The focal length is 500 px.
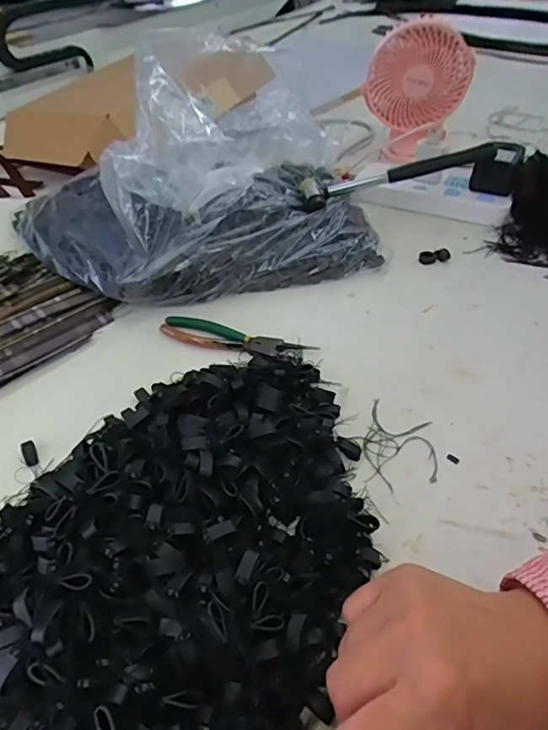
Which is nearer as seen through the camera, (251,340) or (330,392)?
(330,392)

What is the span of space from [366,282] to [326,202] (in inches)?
5.34

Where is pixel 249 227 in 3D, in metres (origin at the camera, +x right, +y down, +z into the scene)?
(-0.030, -0.164, 0.594)

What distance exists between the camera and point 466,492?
14.98 inches

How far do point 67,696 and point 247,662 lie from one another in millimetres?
96

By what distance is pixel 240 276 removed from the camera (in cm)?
57.2

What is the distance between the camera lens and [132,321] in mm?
562

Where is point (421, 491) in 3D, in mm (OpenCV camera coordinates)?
(113, 98, 386)

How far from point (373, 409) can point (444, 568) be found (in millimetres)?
147

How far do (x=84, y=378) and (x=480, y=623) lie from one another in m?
0.399

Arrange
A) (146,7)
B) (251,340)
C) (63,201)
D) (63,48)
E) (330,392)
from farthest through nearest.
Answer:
(146,7) → (63,48) → (63,201) → (251,340) → (330,392)

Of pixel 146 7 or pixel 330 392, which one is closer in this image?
pixel 330 392

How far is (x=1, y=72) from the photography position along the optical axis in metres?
1.066

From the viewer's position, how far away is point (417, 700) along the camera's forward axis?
0.204 metres

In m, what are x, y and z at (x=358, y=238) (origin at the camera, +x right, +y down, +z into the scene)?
(0.101, -0.150, 0.595)

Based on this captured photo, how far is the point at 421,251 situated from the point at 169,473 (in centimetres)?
42.2

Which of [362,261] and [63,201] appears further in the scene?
[63,201]

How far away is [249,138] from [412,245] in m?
0.267

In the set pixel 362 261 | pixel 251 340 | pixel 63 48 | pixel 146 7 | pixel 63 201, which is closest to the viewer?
pixel 251 340

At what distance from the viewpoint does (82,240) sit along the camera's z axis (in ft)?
1.919

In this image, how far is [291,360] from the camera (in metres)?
0.486

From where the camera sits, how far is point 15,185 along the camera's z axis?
83.9 centimetres

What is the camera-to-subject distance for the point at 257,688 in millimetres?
271
